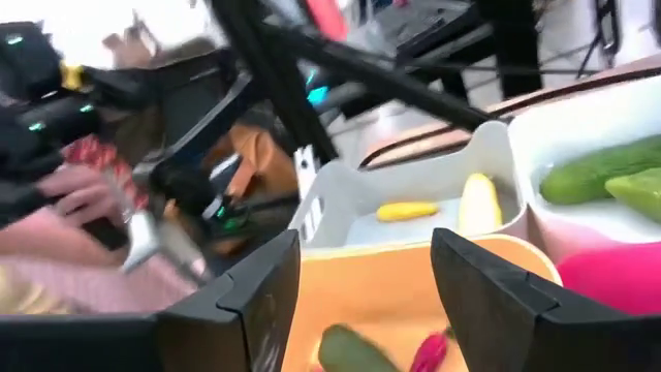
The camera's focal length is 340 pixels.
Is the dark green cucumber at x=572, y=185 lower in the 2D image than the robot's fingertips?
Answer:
no
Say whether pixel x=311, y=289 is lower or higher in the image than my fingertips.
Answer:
lower
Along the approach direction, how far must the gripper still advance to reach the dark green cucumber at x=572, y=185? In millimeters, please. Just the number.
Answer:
159
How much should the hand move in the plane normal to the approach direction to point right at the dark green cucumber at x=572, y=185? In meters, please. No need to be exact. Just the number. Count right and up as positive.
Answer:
[0.18, -0.04]
